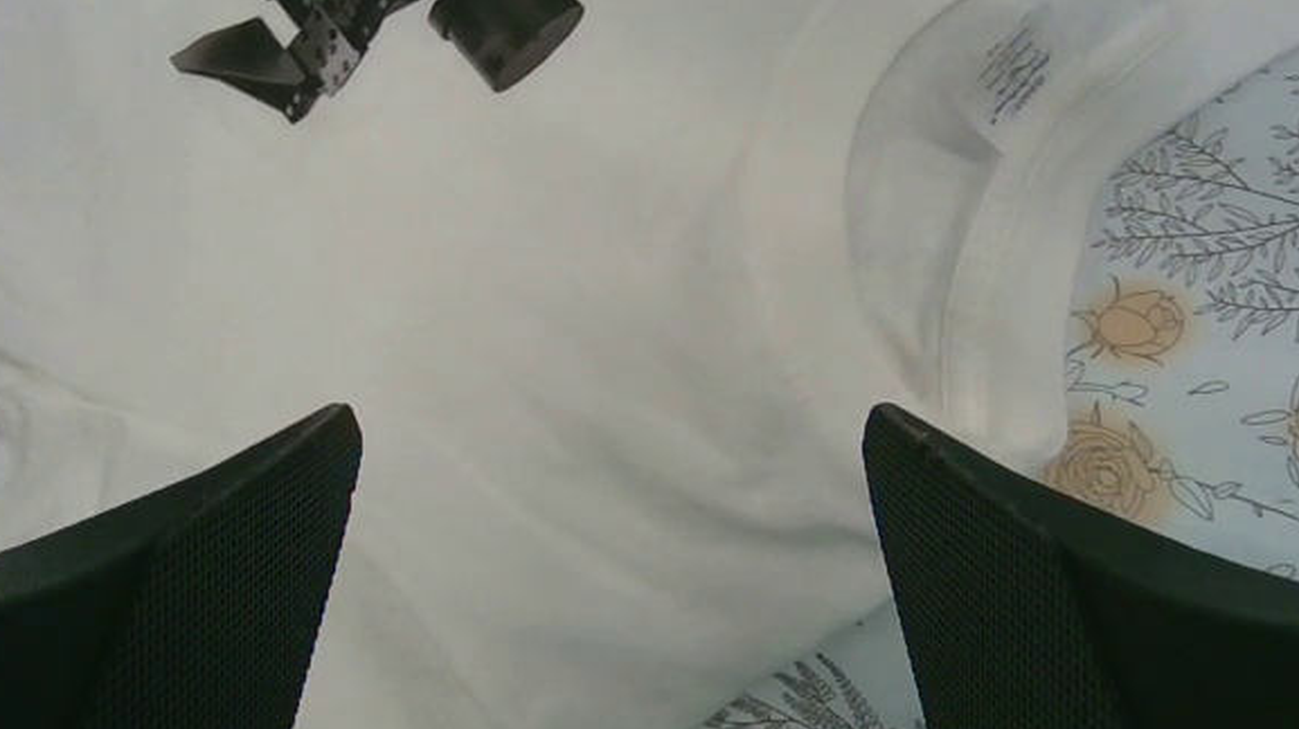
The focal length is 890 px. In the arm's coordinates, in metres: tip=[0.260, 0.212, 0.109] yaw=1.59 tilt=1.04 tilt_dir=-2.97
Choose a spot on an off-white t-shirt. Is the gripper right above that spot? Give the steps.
Off-white t-shirt: at (588, 307)
Going straight down, the gripper lands at: (702, 432)
Gap right in the picture ~ -0.031 m
Gap up in the picture ~ 0.036 m
Picture right, in the arm's axes = (cos(yaw), sin(yaw)) = (cos(1.59), sin(1.59)) = (-0.019, 1.000)
Picture up, in the arm's axes = (-sin(yaw), cos(yaw)) = (-1.000, -0.019)
Move = gap right * picture right + gap up * picture up = -0.031 * (-0.019, 1.000) + 0.036 * (-1.000, -0.019) = (-0.035, -0.032) m
Goal = tip + move = (0.260, 0.212) + (-0.035, -0.032) = (0.225, 0.180) m
Length of the move = sqrt((-0.035)**2 + (-0.032)**2) = 0.047 m
Lined up (within 0.02 m)? 0.047 >= 0.02, so no
